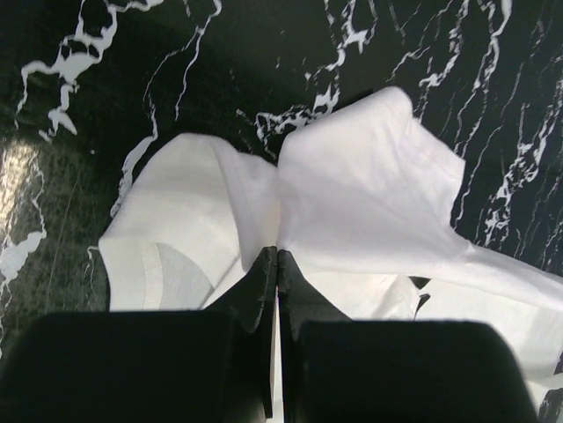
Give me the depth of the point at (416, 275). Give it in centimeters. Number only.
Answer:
29.2
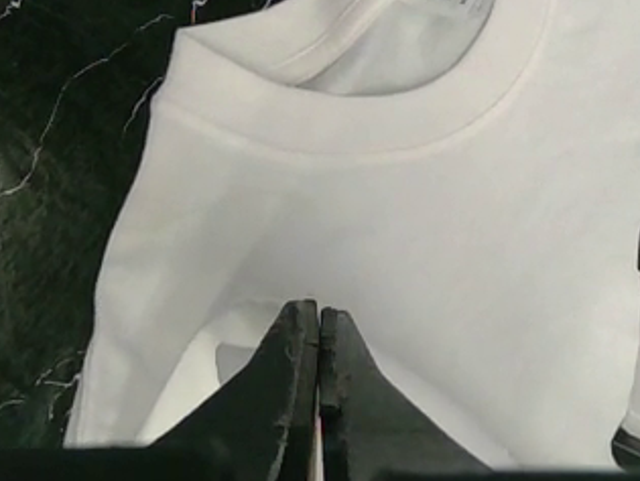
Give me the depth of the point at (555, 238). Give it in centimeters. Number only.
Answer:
32.1
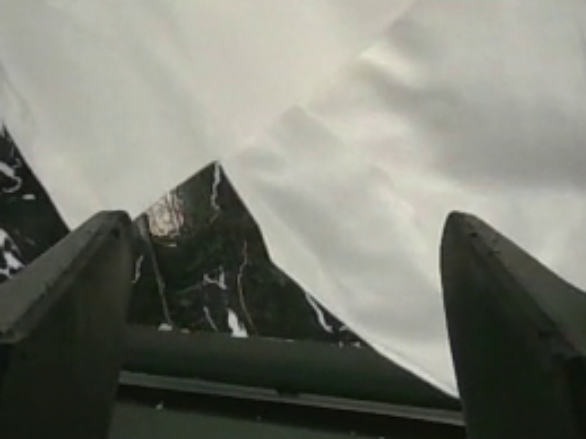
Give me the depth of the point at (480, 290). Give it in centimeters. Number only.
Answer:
12.5
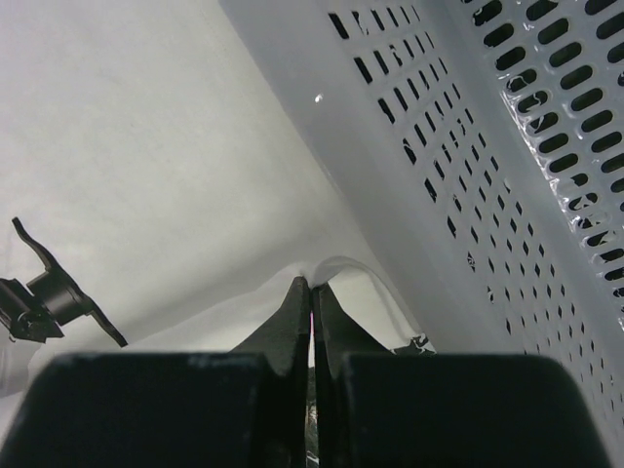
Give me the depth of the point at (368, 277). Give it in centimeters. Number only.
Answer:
19.6
